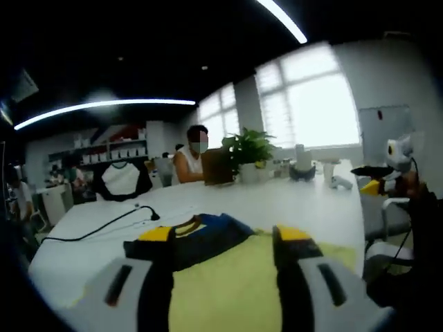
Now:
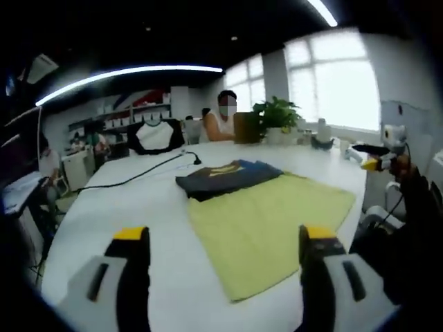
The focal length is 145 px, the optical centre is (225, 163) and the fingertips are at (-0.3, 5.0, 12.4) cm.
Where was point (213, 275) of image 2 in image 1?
out of view
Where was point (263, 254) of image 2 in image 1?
out of view
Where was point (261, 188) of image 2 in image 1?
[228, 257]
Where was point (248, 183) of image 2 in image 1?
[210, 251]
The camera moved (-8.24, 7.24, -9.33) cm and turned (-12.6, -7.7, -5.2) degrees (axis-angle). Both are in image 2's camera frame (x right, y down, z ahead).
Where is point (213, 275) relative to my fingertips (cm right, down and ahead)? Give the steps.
Same point in image 1: out of view, so can't triangulate
Depth ≈ 13.9 cm
Right of the camera ≈ -1.5 cm
Down from the camera ≈ 13.8 cm
Offset = (right, down, depth) − fingertips = (-1.5, 13.8, 13.9) − (-0.3, 5.0, 12.4) = (-1.2, 8.8, 1.5) cm
Between the fingers? no
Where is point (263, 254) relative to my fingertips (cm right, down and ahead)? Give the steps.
Same point in image 1: out of view, so can't triangulate
Depth ≈ 16.8 cm
Right of the camera ≈ 5.2 cm
Down from the camera ≈ 12.6 cm
Offset = (right, down, depth) − fingertips = (5.2, 12.6, 16.8) − (-0.3, 5.0, 12.4) = (5.5, 7.6, 4.4) cm
Between the fingers? no
